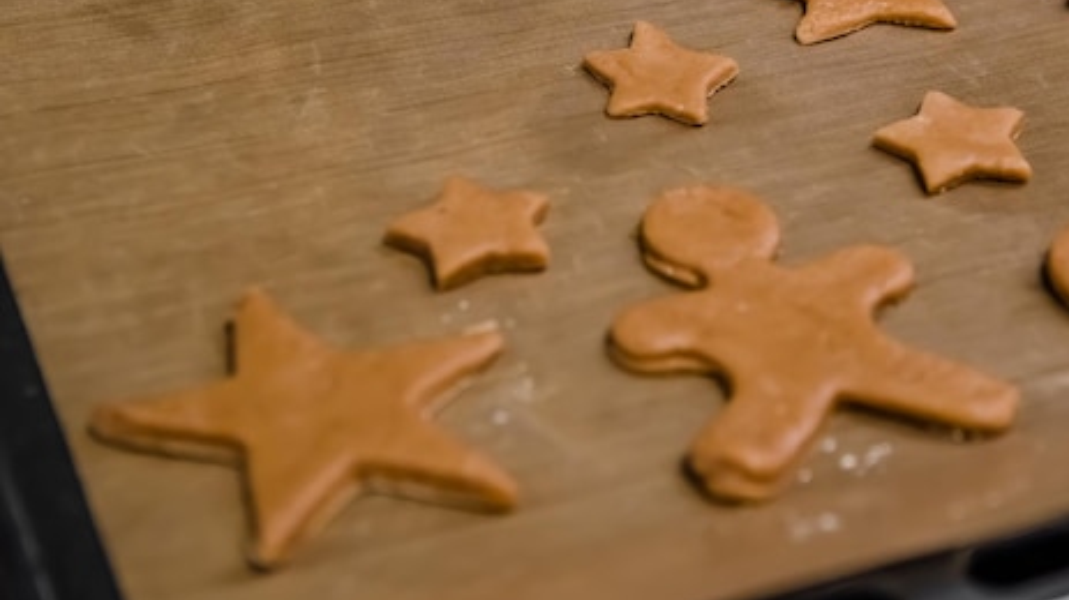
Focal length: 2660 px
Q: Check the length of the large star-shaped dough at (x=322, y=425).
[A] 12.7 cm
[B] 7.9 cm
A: B
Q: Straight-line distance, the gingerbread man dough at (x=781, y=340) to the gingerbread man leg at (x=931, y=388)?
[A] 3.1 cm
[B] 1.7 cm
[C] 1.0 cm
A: A
